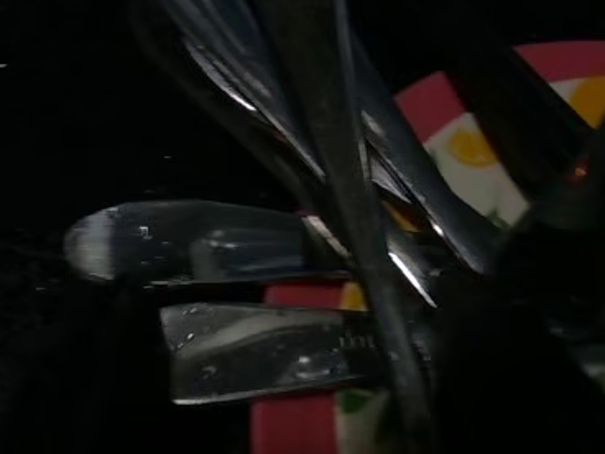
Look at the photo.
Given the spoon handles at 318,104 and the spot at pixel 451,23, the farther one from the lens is the spot at pixel 451,23.
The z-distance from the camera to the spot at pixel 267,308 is 12.0 centimetres.
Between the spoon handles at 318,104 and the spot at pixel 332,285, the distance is 3.4 centimetres.
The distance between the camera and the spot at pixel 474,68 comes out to 16.9 centimetres.
